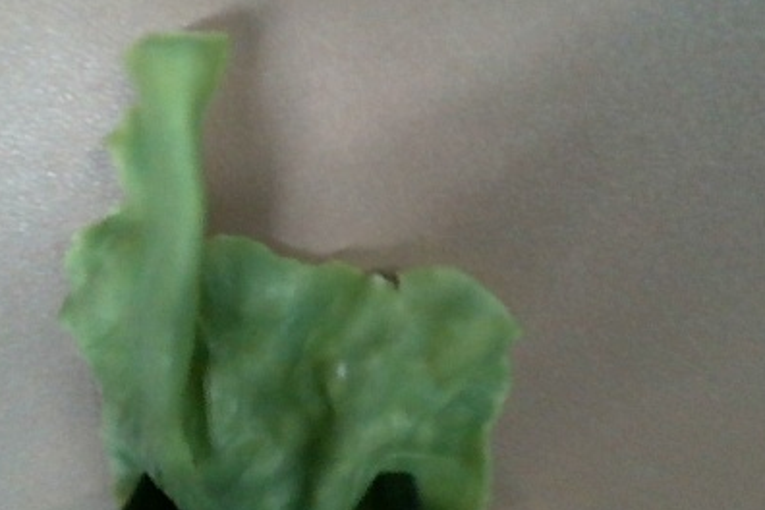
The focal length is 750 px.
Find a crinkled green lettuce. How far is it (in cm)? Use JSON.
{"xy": [269, 379], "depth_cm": 13.0}
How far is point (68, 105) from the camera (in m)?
0.132
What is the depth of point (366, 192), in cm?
13.6
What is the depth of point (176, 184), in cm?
12.3
